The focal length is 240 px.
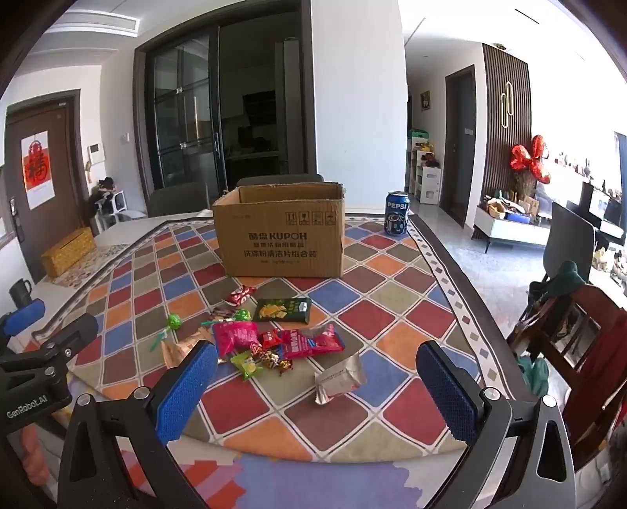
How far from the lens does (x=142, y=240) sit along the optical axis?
27.05 inches

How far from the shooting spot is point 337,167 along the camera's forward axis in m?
1.469

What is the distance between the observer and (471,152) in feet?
7.596

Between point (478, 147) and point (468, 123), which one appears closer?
point (478, 147)

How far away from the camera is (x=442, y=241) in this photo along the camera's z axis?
2252 millimetres

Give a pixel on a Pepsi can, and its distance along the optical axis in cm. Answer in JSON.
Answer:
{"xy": [397, 213], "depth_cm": 57.3}

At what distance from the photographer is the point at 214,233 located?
0.673 m

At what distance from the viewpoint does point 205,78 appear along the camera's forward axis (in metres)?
1.250

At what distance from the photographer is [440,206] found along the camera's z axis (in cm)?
328.0

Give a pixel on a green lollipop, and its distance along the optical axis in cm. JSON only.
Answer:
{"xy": [173, 321], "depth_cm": 32.4}

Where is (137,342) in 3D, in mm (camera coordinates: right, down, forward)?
(-294, 120, 303)

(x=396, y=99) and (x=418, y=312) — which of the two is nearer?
(x=418, y=312)

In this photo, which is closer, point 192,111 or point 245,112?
point 192,111

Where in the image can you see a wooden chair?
(579,352)

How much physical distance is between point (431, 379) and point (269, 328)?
11.11 inches

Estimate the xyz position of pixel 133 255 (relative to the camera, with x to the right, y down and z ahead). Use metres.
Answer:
(-0.563, -0.044, 0.584)

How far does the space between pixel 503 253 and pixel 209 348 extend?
2.780m

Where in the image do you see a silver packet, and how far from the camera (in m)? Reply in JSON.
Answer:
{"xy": [339, 379], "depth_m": 0.229}

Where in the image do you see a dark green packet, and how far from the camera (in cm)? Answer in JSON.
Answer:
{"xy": [283, 310], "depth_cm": 36.0}

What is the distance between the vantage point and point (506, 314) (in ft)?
4.161

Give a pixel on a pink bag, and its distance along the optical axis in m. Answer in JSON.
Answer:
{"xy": [234, 334], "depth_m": 0.287}

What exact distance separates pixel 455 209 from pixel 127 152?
3.916 m

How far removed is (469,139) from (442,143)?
591 mm
